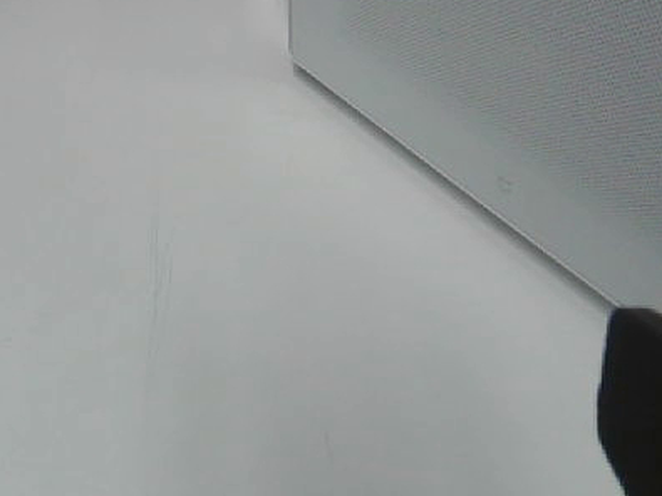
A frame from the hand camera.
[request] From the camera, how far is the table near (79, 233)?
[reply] approx. 0.468 m
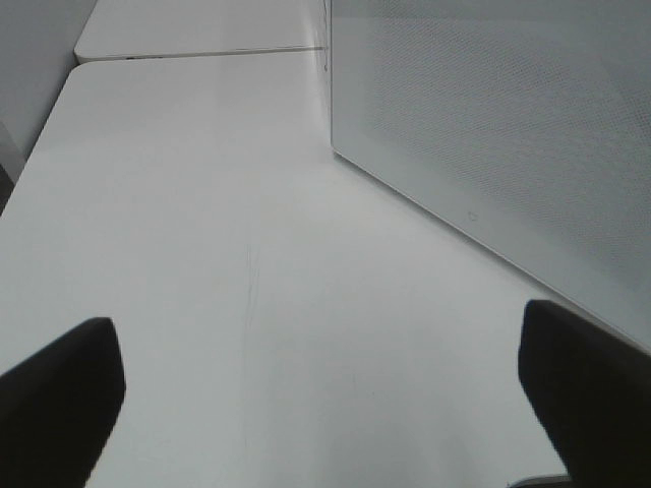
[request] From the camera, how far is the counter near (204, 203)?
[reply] approx. 0.520 m
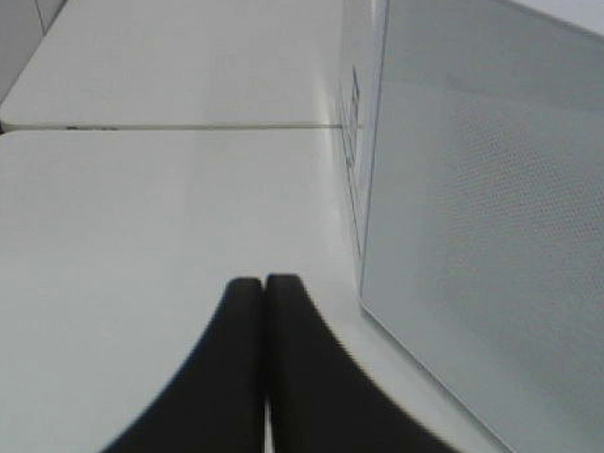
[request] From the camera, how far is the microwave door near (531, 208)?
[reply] approx. 0.290 m
